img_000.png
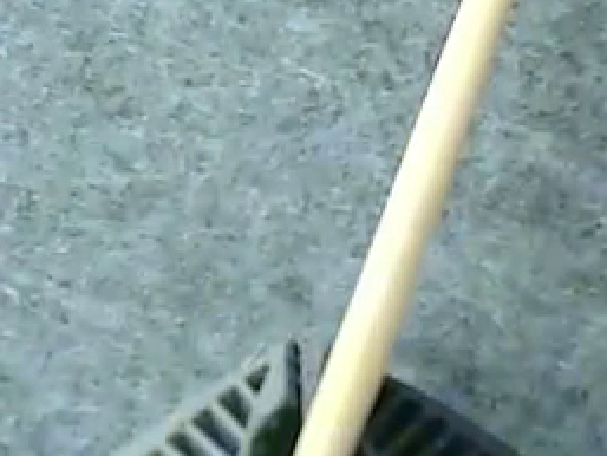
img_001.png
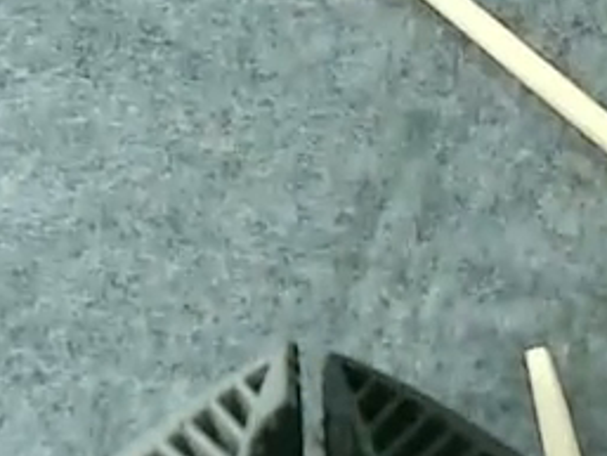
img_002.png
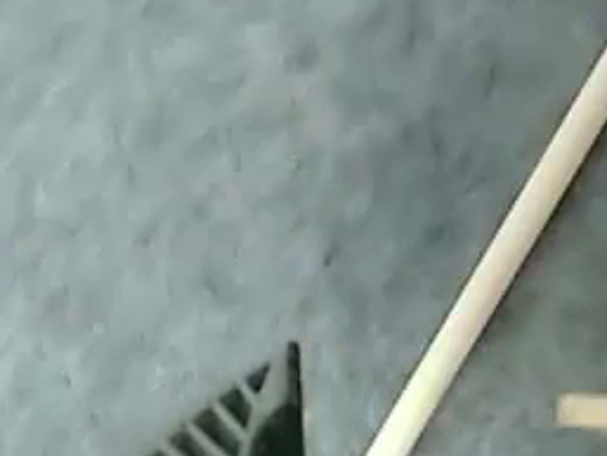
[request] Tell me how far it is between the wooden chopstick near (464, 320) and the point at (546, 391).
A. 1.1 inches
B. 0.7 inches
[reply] B
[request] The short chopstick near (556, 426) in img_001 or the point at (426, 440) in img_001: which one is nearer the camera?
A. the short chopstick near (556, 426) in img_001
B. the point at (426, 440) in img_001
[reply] B
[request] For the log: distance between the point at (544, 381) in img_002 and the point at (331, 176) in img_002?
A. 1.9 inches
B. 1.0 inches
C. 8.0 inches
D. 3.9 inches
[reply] A
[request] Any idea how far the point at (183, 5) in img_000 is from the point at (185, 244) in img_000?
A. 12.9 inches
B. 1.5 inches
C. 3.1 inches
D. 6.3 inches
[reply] B
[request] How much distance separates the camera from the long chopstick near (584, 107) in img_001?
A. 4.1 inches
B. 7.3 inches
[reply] B
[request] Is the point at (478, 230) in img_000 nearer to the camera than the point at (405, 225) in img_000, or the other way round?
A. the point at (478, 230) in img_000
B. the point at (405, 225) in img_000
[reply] B
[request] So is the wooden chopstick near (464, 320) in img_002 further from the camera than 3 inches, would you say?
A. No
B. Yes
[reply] B
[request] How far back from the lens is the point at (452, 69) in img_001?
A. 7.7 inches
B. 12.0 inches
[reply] A
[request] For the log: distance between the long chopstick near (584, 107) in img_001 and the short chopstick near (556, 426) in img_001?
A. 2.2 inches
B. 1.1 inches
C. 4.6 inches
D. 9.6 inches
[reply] A
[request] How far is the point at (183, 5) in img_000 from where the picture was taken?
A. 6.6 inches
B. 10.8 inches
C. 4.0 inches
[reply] A
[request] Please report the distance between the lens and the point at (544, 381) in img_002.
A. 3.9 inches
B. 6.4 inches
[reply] B
